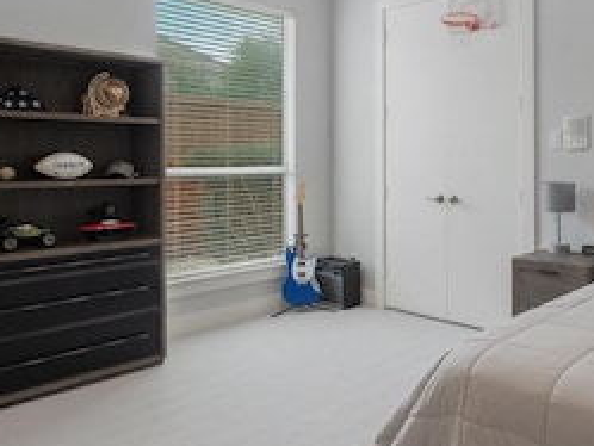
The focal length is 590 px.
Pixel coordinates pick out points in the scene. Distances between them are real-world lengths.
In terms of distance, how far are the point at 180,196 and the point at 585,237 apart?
264 cm

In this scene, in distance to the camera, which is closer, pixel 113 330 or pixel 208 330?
pixel 113 330

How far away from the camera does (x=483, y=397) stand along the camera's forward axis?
1.51 m

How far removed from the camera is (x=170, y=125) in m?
4.10

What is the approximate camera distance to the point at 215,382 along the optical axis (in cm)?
330

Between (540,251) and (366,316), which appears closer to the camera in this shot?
(540,251)

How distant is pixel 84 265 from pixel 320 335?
1.54 meters

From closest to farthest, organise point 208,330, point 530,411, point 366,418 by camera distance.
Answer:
point 530,411, point 366,418, point 208,330

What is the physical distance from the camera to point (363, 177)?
15.3ft

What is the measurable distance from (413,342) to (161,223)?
5.63 ft

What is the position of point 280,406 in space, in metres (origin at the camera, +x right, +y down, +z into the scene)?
(-0.05, 0.86, 2.94)

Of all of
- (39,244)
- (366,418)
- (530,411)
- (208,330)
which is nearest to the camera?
(530,411)

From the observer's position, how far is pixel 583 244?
3.27 metres

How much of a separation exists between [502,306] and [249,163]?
2102 mm

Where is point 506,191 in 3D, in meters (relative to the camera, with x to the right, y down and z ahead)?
(1.39, -0.21, 3.70)

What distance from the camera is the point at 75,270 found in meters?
3.29

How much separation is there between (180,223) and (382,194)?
149 centimetres

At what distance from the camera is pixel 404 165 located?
4.35m

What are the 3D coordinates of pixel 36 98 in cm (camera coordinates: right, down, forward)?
(-136, -69, 338)

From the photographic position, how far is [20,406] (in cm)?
312

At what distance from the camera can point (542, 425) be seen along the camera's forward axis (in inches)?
54.2

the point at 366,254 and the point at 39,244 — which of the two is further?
the point at 366,254

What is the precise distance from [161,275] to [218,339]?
2.31 feet
